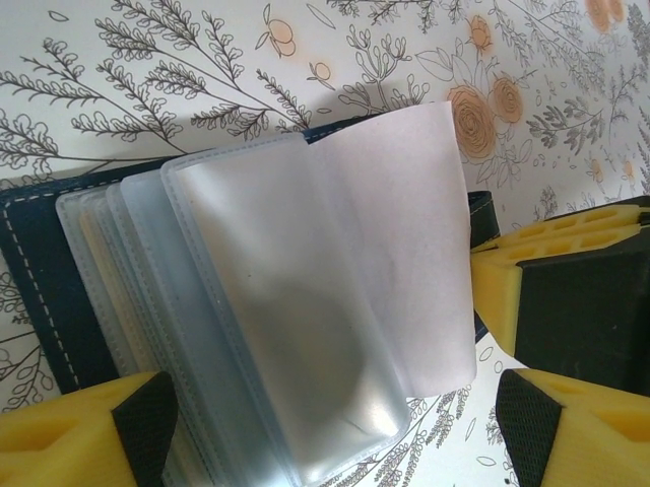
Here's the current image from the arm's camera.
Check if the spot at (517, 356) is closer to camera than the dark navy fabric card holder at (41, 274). no
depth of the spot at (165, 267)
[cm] approx. 10 centimetres
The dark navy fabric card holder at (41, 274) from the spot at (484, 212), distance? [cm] approx. 16 centimetres
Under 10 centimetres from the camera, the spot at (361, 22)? no
